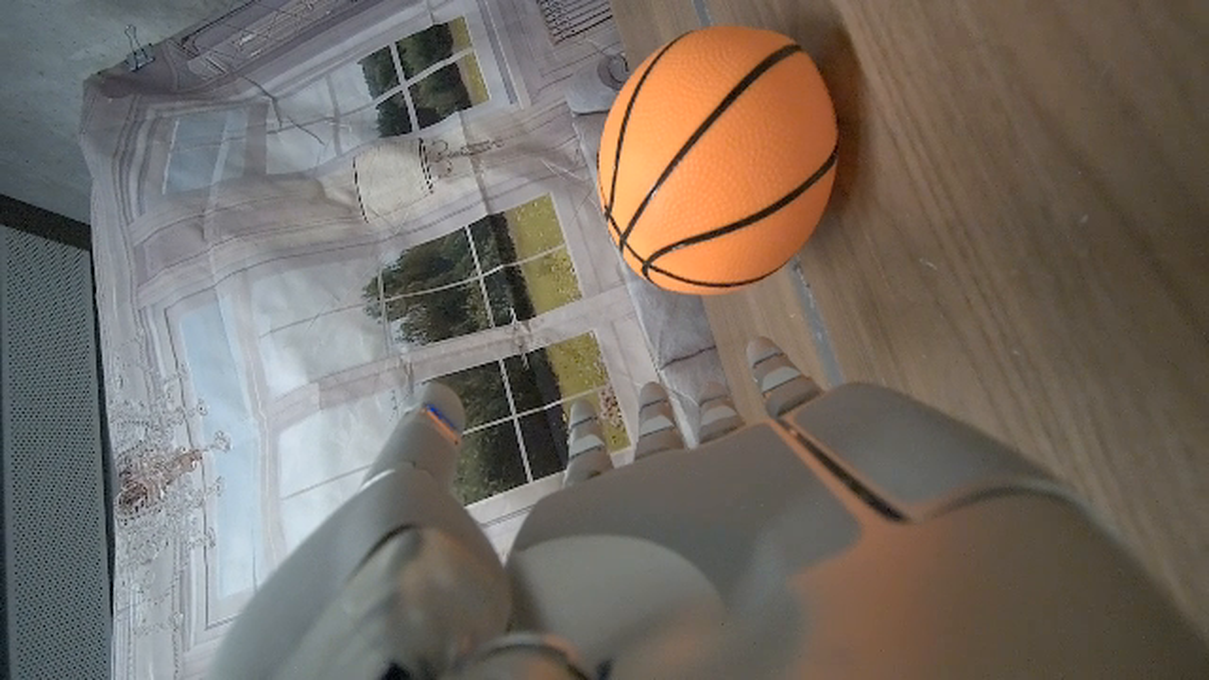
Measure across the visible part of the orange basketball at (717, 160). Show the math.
Real size ~ 10.2 cm
Opposite edges: (599, 150), (833, 170)
Size in pixels = sqrt((833 - 599)**2 + (170 - 150)**2) = 235 px
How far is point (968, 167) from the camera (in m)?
0.139
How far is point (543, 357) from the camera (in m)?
0.541
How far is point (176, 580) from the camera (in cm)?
53.2
